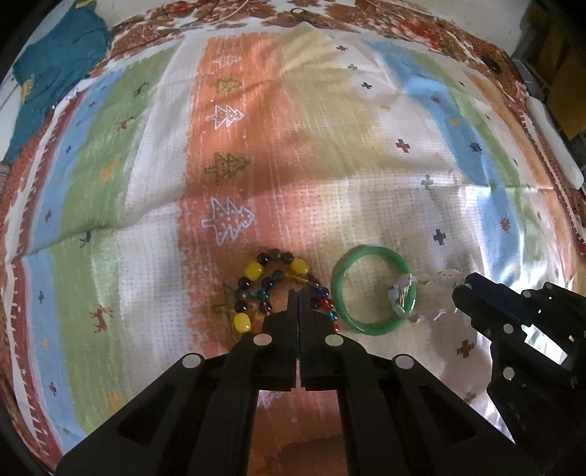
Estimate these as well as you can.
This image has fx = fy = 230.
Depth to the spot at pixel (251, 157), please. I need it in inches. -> 7.8 in.
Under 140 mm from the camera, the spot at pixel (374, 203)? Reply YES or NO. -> NO.
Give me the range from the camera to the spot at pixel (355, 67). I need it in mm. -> 263 mm.
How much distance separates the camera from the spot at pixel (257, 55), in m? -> 0.254 m.
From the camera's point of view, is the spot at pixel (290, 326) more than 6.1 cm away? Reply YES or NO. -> YES.
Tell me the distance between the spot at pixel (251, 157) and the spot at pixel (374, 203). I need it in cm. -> 12.1 cm.
